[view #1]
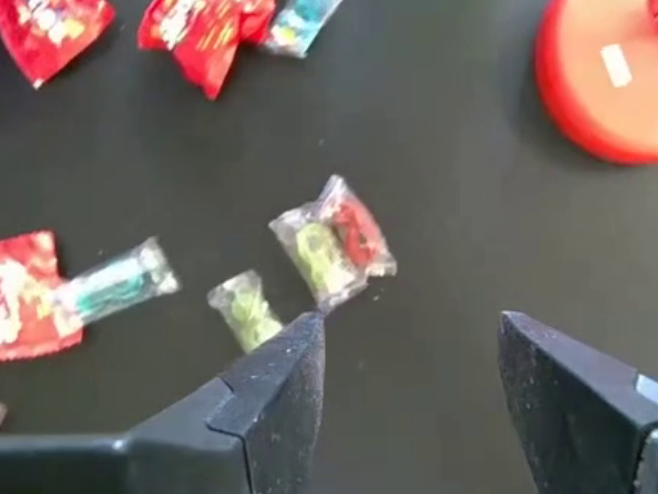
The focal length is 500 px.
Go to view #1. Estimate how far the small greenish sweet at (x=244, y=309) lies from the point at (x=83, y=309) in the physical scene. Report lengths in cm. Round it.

10

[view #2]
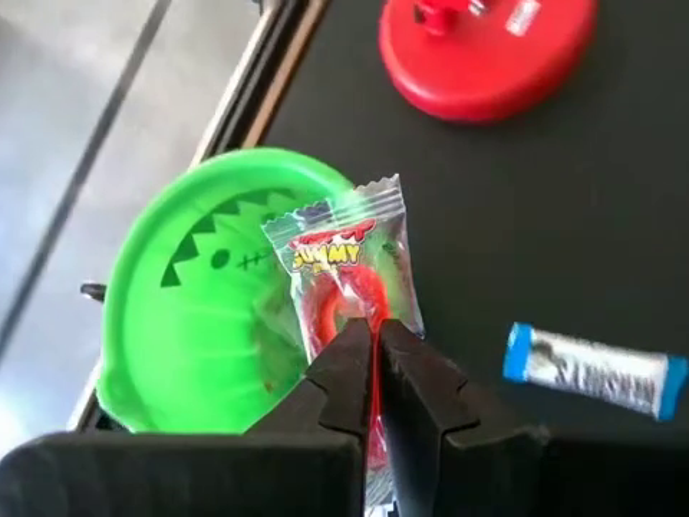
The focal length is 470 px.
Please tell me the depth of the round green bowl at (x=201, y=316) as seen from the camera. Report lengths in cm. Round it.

31

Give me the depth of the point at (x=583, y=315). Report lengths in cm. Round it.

29

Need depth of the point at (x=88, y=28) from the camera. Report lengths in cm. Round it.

192

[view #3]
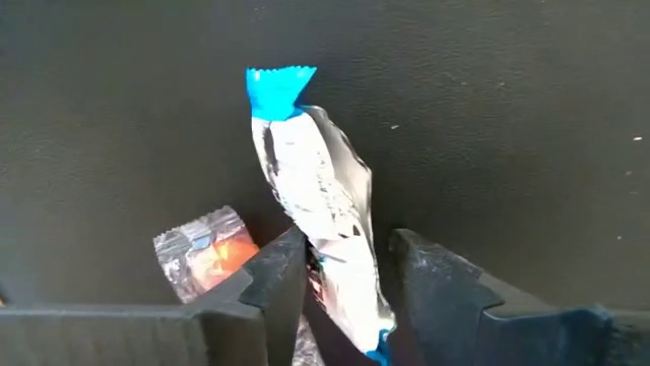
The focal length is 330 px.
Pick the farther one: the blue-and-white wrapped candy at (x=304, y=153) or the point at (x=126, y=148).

point at (x=126, y=148)

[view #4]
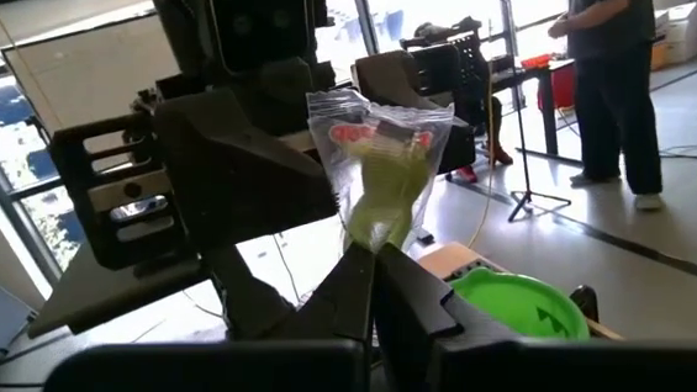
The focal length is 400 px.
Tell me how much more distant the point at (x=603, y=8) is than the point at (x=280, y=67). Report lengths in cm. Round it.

179

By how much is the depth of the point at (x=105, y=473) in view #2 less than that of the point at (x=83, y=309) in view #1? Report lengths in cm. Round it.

30

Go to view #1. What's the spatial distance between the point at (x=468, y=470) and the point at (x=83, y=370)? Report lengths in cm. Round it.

27

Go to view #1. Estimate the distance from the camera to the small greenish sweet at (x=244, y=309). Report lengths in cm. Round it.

33

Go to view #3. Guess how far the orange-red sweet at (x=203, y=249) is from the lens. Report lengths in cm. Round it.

10

